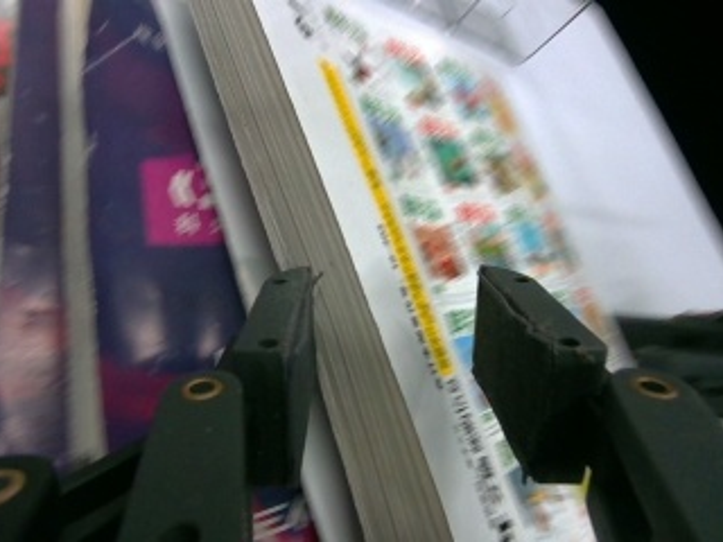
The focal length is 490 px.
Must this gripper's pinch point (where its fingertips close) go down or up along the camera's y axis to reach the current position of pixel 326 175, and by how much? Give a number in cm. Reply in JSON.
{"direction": "up", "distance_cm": 3.0}

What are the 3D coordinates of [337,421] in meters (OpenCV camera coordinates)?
(-0.005, 0.031, 0.100)

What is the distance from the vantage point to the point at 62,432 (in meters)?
0.100

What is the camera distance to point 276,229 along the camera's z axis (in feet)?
0.383

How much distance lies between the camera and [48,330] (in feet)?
0.347

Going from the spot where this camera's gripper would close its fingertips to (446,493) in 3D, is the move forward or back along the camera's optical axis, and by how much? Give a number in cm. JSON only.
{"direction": "back", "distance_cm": 2.1}

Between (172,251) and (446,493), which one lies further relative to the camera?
(172,251)

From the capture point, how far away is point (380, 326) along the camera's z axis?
100 millimetres

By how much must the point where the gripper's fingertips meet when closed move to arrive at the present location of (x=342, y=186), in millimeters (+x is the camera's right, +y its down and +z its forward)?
(-13, -28, 4)

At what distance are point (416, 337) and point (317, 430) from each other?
0.098 feet

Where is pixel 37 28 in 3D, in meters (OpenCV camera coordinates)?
(-0.089, -0.067, 0.133)

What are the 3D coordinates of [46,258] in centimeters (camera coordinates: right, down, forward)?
(-7.2, -0.3, 11.1)

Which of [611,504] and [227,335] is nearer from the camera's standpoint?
[611,504]

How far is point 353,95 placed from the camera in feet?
0.503

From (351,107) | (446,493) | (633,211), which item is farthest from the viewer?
(633,211)

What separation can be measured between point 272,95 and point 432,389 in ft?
0.261

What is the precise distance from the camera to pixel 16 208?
11.1 cm

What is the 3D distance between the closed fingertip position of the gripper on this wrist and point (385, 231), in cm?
2.2

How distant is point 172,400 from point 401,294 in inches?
2.48

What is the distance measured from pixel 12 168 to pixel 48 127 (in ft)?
0.051

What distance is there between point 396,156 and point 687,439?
4.65 inches

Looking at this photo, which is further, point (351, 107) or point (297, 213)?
point (351, 107)

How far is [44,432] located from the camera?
9.8cm

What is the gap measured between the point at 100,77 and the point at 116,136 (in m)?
0.018

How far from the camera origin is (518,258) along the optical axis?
0.187m

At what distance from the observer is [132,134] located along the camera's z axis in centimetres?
12.5

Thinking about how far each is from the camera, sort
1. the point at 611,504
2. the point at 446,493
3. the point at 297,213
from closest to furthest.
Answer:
the point at 611,504
the point at 446,493
the point at 297,213
